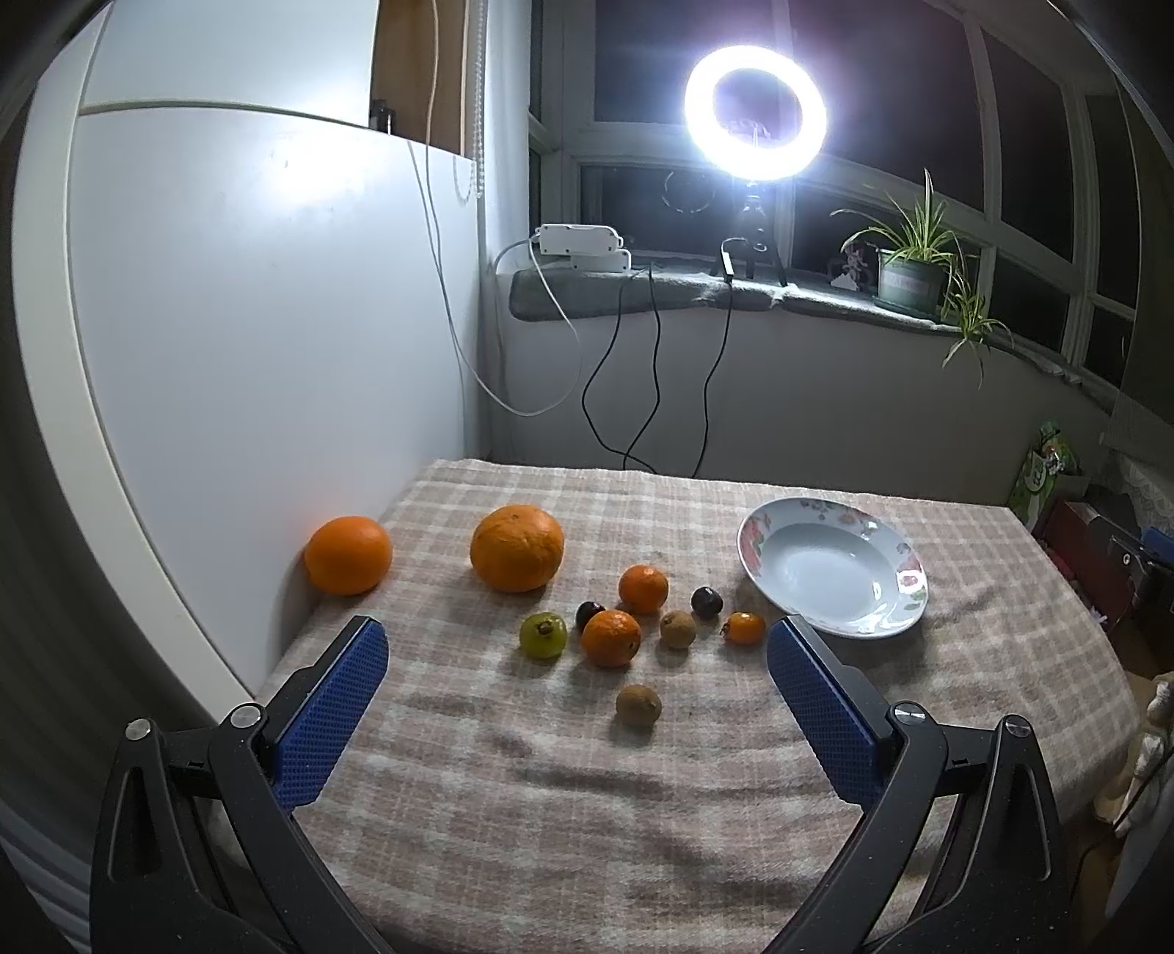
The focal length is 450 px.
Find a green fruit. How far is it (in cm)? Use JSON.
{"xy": [544, 635], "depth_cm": 28.2}
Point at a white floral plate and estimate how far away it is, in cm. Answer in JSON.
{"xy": [833, 575], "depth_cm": 34.7}
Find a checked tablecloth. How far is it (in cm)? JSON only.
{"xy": [587, 807], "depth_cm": 19.7}
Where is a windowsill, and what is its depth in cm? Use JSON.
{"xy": [661, 282], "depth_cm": 63.4}
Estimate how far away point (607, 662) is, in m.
0.28
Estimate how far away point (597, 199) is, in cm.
124.1
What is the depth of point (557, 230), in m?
0.64
